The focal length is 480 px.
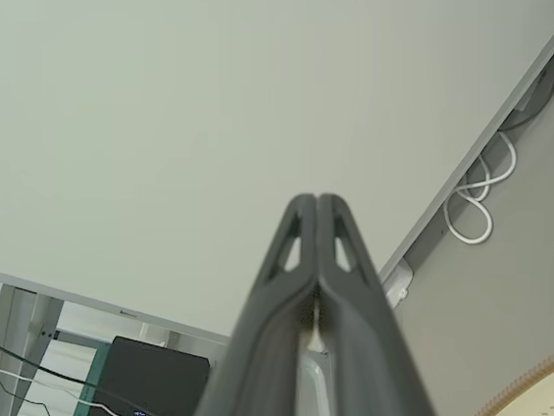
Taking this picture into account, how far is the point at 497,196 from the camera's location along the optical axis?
0.798 m

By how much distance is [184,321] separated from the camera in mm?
1011

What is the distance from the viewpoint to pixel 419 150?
0.785m

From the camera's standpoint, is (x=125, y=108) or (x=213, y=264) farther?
(x=213, y=264)

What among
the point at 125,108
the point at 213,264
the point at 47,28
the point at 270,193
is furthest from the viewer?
the point at 213,264

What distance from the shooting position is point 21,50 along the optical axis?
68.8 centimetres

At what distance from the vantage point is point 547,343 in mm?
612

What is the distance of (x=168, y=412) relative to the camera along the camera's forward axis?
2119mm

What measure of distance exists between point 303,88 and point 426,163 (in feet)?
0.824

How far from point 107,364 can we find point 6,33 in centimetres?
178.1

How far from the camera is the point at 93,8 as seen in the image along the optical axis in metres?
0.654

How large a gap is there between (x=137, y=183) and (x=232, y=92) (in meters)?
0.231

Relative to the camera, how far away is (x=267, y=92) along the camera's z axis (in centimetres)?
72.4

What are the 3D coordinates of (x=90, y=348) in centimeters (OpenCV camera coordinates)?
(-85.7, 64.7, 231.5)

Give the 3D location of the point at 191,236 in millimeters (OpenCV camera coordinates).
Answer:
(-154, 52, 886)

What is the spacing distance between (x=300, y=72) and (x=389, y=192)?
0.272 m

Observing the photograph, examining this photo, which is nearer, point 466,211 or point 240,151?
point 240,151

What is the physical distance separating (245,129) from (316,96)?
0.403ft

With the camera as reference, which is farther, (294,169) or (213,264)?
(213,264)

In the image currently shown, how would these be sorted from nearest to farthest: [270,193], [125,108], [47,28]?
[47,28]
[125,108]
[270,193]

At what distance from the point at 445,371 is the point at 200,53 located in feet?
2.093

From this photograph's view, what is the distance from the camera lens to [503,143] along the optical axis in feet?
2.699

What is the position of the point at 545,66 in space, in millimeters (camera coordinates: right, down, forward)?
(457, -242, 767)
